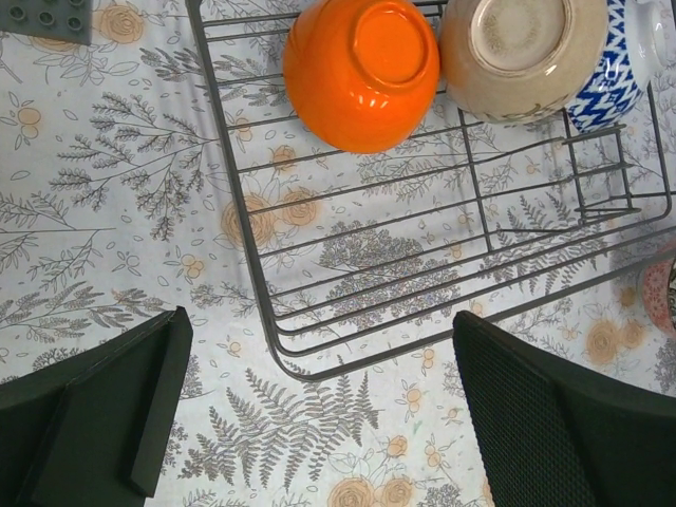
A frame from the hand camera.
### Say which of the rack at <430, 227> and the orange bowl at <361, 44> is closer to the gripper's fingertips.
The orange bowl

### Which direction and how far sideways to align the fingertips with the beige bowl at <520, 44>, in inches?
Right by 4.9 in

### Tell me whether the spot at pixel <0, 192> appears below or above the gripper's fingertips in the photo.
Above

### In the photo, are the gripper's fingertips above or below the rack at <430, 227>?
Below

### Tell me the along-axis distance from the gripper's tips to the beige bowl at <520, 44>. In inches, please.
8.0 in

